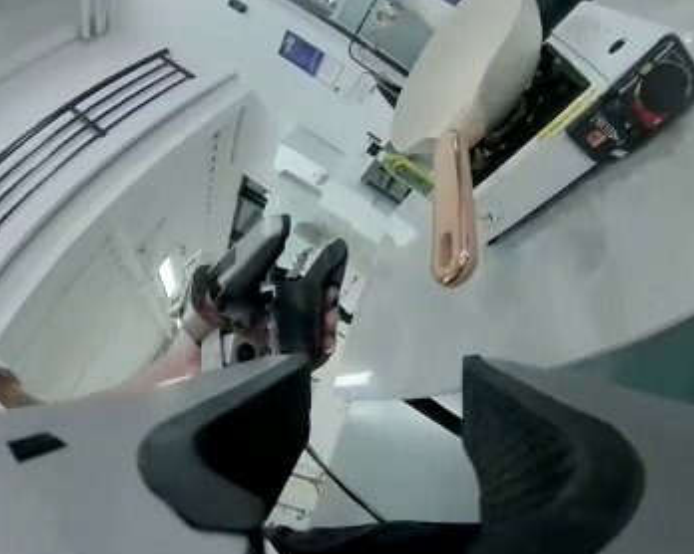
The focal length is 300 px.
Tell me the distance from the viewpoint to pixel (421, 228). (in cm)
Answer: Its depth is about 68.0 centimeters.
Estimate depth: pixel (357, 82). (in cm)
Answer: 240.6 centimeters, roughly.
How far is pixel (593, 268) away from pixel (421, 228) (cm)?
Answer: It's about 47.4 centimeters.
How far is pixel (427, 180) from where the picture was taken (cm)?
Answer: Close to 65.9 centimeters.
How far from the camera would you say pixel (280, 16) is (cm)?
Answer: It's about 209.9 centimeters away.
